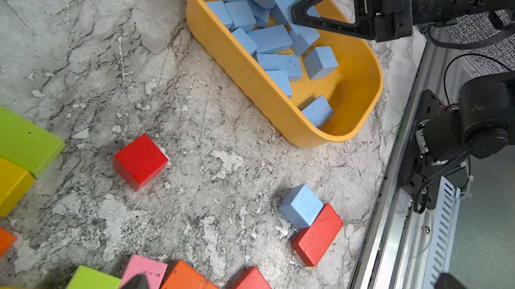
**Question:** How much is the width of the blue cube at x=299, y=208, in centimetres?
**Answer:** About 3.6 cm across.

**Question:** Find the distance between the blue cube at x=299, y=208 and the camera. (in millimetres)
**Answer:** Close to 298 mm.

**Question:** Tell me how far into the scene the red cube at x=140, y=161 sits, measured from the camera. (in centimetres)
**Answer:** Around 24.0 cm.

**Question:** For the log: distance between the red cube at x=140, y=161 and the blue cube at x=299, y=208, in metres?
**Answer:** ~0.150 m

